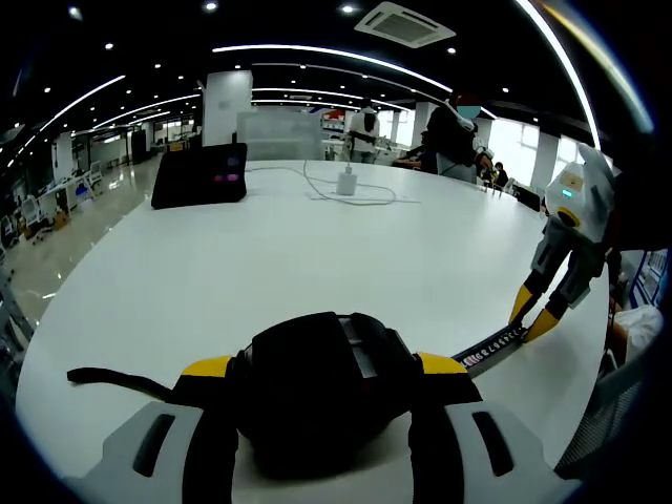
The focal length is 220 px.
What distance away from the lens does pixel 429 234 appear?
381 mm

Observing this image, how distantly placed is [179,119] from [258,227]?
626.1cm

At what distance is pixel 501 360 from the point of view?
147 mm

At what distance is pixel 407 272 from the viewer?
0.896ft

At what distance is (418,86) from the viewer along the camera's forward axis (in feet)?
12.557

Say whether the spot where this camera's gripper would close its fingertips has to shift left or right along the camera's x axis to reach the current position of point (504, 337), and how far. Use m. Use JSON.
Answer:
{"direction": "right", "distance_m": 0.161}

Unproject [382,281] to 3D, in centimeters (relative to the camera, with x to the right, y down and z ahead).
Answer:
(5.9, 2.9, 25.0)

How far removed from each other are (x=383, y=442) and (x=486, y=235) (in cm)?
48.8

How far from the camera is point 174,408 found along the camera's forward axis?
0.157 feet

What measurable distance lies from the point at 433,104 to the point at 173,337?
680.0 centimetres

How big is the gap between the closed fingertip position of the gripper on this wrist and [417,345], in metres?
0.095

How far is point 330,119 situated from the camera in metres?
5.040

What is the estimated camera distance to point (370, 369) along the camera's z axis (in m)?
0.069

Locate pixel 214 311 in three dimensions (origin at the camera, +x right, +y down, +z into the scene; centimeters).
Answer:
(-10.7, 5.0, 18.0)

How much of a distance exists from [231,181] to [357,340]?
46.1cm

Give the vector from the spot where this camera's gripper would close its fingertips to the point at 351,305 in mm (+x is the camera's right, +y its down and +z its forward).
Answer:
(15, -12, 95)

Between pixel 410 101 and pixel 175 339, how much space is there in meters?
7.033

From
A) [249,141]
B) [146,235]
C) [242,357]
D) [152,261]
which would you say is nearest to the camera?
[242,357]

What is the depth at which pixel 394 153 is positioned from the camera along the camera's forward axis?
10.212 ft

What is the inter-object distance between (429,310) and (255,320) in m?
0.175

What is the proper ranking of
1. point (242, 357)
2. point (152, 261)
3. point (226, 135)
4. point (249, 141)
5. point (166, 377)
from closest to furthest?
1. point (242, 357)
2. point (166, 377)
3. point (152, 261)
4. point (249, 141)
5. point (226, 135)

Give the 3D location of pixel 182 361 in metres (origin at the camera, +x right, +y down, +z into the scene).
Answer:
(-0.115, 0.081, 0.129)

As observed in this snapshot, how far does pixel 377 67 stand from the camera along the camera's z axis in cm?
343.3

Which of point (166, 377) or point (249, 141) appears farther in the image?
point (249, 141)

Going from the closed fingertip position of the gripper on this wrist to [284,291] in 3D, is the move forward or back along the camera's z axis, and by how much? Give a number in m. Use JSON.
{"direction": "forward", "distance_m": 0.102}

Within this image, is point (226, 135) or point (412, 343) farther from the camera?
point (226, 135)

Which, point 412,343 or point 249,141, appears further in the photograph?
point 249,141
